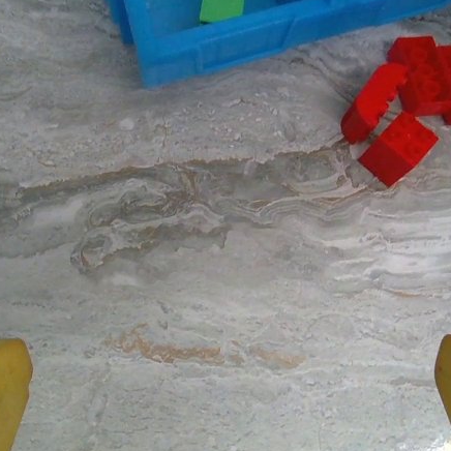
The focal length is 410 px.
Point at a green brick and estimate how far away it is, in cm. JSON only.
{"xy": [223, 0], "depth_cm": 30.6}
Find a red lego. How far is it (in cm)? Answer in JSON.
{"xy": [378, 93], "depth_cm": 29.5}
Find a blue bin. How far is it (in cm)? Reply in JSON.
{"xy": [308, 0], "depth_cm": 28.5}
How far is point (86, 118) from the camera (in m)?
0.301
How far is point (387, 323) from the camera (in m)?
0.272
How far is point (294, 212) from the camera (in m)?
0.292
